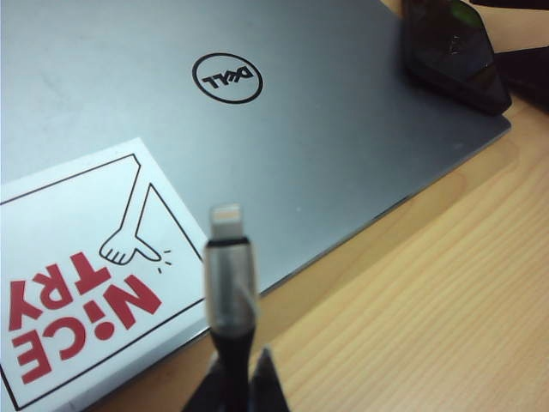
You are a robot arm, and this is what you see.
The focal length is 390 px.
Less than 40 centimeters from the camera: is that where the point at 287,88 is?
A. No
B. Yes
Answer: B.
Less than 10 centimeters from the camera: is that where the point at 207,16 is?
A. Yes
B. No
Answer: B.
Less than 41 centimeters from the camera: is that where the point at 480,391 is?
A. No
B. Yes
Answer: B.
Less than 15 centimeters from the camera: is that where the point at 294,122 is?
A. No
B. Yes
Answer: A.
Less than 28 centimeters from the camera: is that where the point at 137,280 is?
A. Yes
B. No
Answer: A.
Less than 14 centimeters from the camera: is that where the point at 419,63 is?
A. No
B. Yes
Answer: A.
